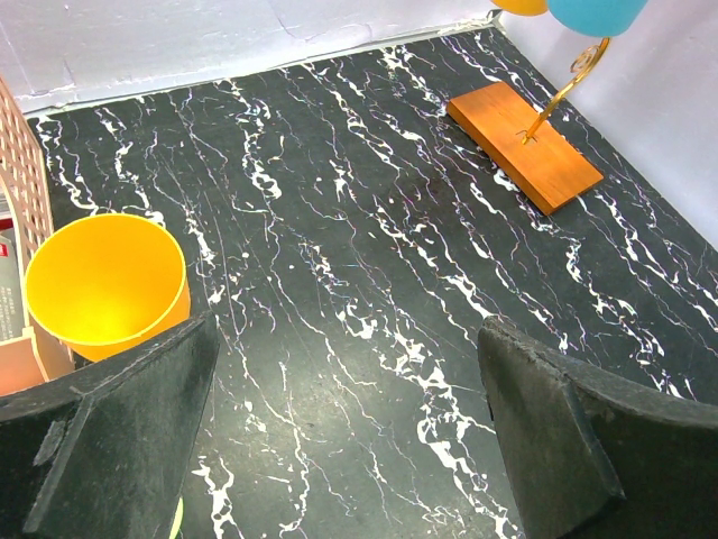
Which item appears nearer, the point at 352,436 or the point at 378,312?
the point at 352,436

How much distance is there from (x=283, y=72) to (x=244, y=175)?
0.644 feet

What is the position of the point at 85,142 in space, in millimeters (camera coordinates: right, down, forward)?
(-294, -145, 483)

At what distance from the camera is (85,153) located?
0.48 metres

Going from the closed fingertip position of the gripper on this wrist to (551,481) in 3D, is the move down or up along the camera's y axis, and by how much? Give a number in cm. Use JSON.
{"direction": "down", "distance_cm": 2.6}

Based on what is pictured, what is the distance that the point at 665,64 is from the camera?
2.037 feet

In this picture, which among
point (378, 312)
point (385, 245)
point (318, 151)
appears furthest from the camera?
point (318, 151)

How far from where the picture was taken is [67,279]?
27.1cm

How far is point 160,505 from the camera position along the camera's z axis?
10.6cm

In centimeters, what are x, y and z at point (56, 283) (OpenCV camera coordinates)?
(-17.7, 0.7, 26.2)

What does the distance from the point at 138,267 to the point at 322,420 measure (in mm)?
203

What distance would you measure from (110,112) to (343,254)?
1.056 ft

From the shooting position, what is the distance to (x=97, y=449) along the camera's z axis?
7.9cm

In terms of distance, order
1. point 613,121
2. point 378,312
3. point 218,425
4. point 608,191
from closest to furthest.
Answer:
1. point 218,425
2. point 378,312
3. point 608,191
4. point 613,121

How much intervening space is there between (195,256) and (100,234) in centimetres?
17.4

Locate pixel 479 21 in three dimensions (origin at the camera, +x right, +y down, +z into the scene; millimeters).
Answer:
(231, -450, 783)

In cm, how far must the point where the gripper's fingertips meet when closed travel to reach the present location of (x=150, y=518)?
7.6

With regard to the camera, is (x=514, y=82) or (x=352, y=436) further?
(x=514, y=82)

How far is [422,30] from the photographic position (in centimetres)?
73.1

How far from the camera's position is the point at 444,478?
39.1cm

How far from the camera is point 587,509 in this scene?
7.9 cm

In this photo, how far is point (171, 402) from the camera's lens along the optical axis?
0.11 m

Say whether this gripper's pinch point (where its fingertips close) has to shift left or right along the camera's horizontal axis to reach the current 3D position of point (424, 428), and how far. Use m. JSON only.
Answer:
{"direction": "right", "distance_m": 0.071}

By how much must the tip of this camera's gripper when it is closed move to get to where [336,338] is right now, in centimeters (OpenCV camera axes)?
(-1.3, 4.6, 28.4)

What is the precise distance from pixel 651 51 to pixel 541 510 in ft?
2.50

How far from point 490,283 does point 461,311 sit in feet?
0.19

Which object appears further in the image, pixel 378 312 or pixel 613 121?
pixel 613 121
